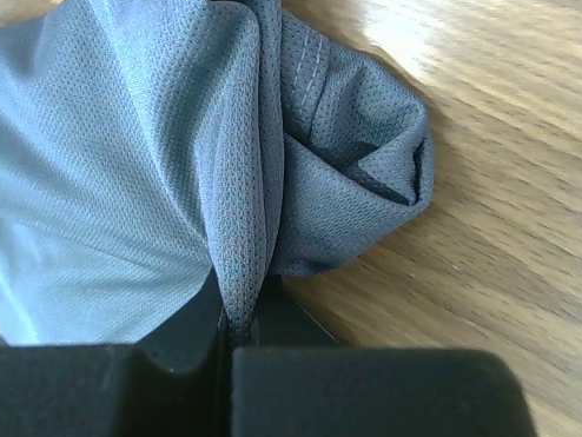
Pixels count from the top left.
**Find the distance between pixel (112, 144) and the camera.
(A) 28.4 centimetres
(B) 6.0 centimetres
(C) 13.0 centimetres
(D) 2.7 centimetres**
C

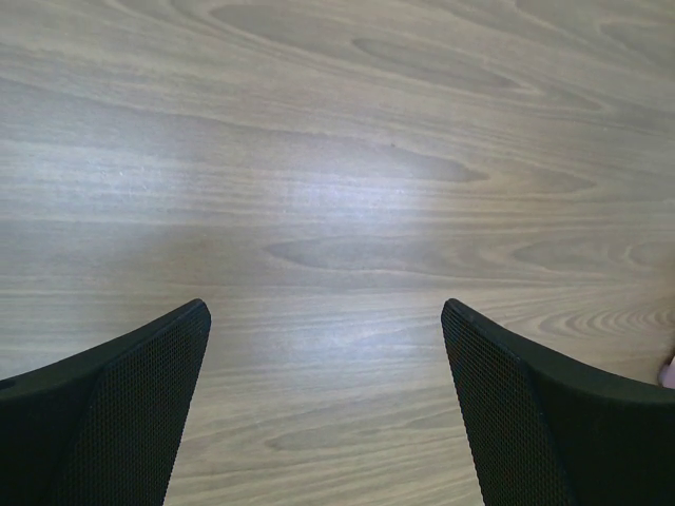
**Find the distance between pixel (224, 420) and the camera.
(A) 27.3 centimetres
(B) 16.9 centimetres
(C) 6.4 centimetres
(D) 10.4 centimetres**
A

